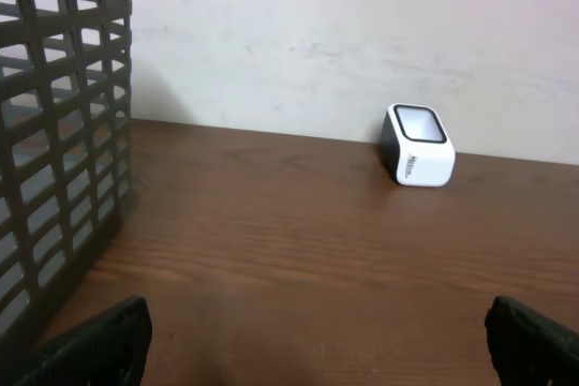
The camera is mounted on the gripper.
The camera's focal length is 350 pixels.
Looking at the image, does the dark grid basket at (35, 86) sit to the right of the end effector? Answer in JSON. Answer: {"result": false}
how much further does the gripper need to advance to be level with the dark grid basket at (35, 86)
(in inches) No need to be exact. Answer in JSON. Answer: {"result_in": 4}
